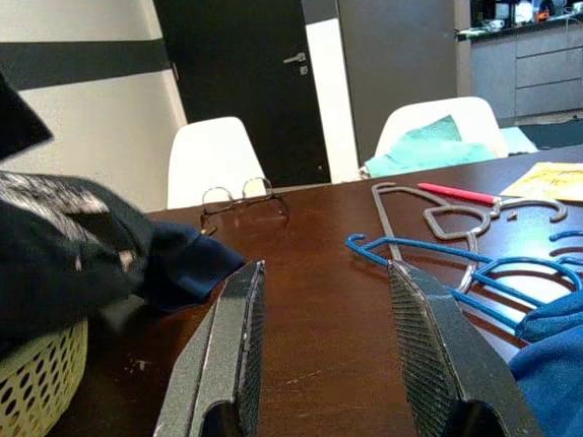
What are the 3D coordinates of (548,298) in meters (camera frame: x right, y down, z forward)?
(0.196, 0.061, 0.314)

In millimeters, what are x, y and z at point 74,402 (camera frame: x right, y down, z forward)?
(-166, 141, 316)

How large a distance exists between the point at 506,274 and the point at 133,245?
316 mm

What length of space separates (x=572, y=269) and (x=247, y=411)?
1.177 ft

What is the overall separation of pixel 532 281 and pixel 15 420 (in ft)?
1.230

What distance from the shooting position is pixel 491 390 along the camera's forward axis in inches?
2.75

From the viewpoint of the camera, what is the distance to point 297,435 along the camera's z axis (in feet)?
0.813

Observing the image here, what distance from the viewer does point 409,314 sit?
0.093 metres

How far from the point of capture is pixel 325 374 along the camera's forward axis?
0.287 metres

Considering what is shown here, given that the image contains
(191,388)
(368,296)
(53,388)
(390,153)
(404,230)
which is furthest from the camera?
(390,153)

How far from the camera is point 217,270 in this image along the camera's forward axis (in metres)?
0.452

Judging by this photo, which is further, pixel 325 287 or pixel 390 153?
pixel 390 153

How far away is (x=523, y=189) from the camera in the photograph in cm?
50.1

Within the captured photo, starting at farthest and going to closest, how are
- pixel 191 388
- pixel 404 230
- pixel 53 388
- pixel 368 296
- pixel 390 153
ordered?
1. pixel 390 153
2. pixel 404 230
3. pixel 368 296
4. pixel 53 388
5. pixel 191 388

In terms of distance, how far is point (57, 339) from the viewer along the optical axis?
26.7 cm

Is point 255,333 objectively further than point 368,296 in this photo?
No

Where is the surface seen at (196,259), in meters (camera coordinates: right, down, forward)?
(-0.100, 0.043, 0.434)

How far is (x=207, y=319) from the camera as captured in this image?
86 mm

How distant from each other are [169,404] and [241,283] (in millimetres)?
32

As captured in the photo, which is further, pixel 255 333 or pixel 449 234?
pixel 449 234

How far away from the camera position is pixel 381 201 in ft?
1.844

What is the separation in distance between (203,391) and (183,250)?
14.40 inches

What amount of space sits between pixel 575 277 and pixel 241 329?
334mm
